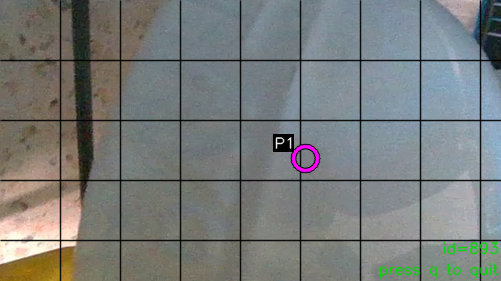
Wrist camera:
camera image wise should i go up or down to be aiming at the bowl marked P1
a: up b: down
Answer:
a: up
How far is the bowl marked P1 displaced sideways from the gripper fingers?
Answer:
right 2 millimeters
